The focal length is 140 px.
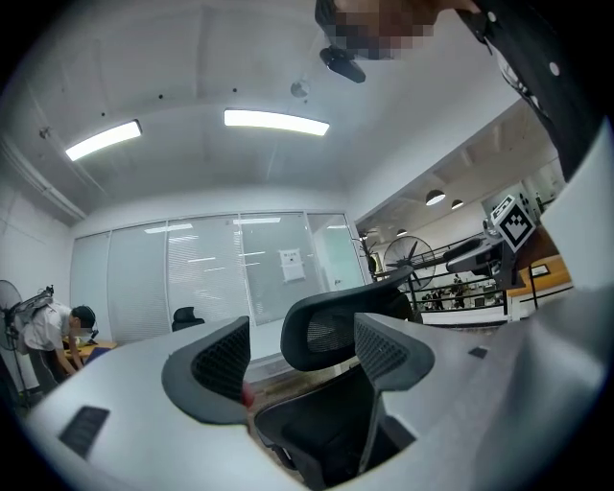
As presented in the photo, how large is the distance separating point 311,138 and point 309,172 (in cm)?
68.3

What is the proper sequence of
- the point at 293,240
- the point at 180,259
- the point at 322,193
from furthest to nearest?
the point at 322,193 → the point at 293,240 → the point at 180,259

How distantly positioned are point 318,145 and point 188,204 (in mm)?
2351

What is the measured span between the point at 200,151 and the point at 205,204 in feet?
3.09

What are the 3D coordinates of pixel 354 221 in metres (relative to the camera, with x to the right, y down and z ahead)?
(0.960, -0.487, 2.839)

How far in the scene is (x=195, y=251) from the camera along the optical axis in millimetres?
1573

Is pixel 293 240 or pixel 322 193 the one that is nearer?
pixel 293 240

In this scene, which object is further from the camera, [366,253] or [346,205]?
[346,205]

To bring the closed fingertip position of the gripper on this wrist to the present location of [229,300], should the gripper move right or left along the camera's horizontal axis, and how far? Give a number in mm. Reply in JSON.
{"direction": "left", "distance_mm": 953}

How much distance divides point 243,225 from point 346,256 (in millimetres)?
1793

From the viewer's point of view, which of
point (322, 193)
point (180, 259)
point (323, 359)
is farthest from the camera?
point (322, 193)

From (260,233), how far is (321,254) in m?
1.02

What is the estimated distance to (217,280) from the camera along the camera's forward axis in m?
1.59

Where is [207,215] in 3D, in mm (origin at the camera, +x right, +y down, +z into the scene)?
(-1367, -409, 1743)

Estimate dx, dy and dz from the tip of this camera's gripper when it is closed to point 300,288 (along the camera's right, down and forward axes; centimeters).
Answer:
(-9.9, 56.1, 188.9)

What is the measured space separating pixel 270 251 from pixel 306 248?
56.3cm

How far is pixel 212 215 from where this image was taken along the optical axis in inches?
69.80

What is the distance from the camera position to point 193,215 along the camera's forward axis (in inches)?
65.15

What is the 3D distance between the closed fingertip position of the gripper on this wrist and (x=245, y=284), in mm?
1849

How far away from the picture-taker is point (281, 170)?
248.3 cm

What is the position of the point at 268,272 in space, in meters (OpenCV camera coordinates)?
(-0.524, 0.376, 1.887)

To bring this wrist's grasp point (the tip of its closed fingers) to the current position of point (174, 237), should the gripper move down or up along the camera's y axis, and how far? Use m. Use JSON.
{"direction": "up", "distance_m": 0.153}

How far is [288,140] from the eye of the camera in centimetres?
209.1

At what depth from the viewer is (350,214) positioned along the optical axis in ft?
9.40

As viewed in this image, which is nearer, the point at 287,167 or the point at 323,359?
the point at 323,359

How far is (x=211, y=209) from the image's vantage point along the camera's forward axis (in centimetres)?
179.9

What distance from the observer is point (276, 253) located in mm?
2015
